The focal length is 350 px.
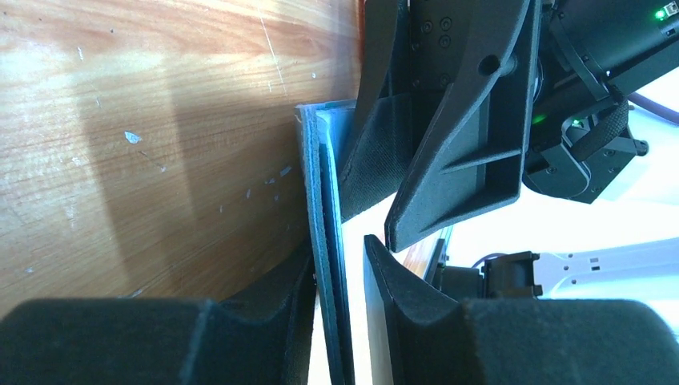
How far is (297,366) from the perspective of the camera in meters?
0.086

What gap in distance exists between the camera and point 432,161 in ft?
0.426

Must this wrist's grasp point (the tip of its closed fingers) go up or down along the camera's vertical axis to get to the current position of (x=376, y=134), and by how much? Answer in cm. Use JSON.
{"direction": "up", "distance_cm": 4.8}

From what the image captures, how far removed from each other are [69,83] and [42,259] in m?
0.037

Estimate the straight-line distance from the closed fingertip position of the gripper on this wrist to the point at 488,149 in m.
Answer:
0.078

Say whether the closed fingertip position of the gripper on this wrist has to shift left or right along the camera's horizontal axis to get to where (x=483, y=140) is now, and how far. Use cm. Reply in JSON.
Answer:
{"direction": "right", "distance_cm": 6.5}

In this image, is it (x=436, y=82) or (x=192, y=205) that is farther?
(x=436, y=82)

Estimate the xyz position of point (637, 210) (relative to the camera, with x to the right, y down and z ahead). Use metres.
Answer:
(0.563, 0.028, 0.659)

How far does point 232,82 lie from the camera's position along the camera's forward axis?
118mm

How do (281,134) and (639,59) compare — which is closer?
(281,134)

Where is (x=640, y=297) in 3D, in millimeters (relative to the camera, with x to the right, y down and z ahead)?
(306, 105, 354)

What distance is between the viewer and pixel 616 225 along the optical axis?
67.9cm

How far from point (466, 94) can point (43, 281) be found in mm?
140

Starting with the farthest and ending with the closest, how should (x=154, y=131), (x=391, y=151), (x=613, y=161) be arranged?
1. (x=613, y=161)
2. (x=391, y=151)
3. (x=154, y=131)

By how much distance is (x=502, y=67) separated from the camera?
0.445 feet

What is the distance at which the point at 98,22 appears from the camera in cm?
7.8

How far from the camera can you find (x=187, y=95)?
0.332 ft

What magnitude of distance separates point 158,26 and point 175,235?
57mm

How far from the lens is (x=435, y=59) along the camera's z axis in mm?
174

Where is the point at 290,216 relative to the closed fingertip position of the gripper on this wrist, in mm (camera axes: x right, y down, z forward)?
(-24, -9, 5)

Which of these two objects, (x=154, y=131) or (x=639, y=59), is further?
(x=639, y=59)

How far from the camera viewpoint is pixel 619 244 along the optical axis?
2.242 ft

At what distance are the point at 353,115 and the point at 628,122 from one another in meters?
0.214

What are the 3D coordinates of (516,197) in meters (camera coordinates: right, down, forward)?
(0.081, 0.001, 0.163)

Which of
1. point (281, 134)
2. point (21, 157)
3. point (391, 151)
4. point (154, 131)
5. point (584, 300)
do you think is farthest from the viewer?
point (391, 151)

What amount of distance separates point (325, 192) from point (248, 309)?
1.89 inches
